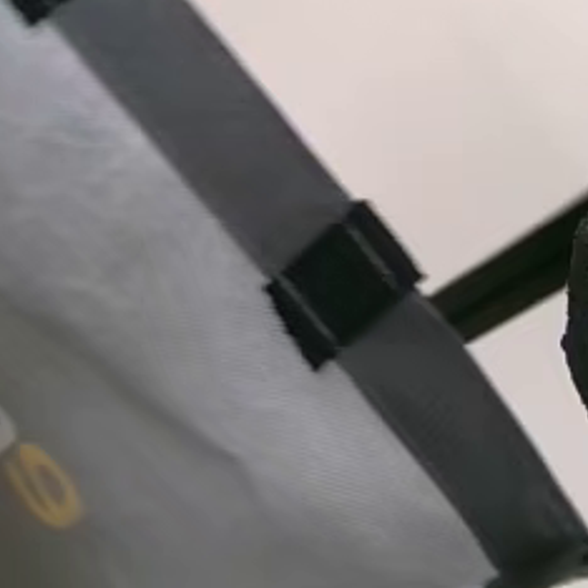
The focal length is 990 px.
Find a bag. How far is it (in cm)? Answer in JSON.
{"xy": [46, 126], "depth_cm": 26.3}
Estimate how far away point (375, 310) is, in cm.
24.5
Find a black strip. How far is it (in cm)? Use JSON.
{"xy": [355, 272], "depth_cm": 24.5}
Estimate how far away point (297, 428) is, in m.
0.266
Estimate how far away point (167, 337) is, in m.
0.277
